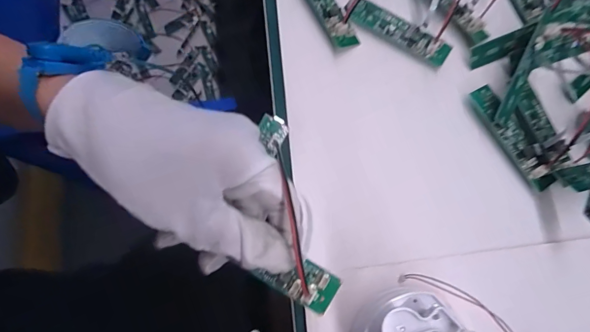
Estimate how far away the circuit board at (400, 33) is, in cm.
26.6
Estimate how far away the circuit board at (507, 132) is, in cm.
24.8
